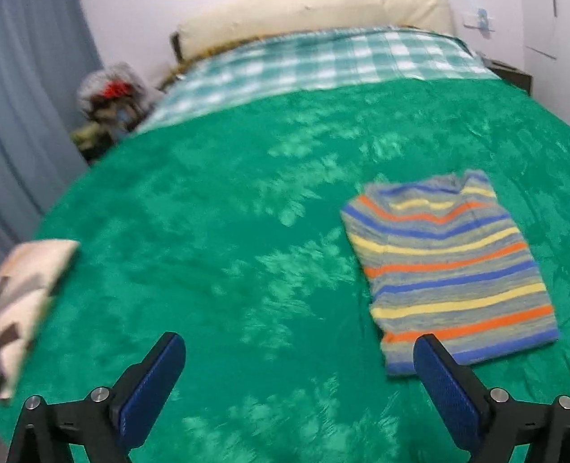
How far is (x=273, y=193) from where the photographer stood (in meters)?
0.43

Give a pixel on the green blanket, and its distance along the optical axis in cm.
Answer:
(221, 236), 38.2 cm

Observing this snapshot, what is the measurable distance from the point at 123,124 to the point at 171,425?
6.714ft

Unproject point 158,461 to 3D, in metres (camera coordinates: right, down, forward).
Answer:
(-0.121, 0.208, 0.168)

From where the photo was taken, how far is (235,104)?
96.3 centimetres

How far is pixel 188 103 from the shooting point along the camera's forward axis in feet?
3.88

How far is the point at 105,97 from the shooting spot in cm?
147.0

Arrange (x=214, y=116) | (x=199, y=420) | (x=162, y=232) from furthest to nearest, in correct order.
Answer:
(x=214, y=116) > (x=162, y=232) > (x=199, y=420)

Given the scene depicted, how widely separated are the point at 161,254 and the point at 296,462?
331 mm

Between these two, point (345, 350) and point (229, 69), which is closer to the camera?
point (345, 350)

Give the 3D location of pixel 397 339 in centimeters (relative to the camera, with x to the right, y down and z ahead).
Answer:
(9.1, 8.6, 19.7)

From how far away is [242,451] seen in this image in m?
0.17

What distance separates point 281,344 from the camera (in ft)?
0.80

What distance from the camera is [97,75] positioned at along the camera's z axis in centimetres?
147.6

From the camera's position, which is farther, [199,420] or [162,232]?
[162,232]

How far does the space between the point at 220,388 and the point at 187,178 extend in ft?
1.47

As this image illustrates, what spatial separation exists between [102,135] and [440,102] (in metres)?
1.99

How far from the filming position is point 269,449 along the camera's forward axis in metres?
0.17
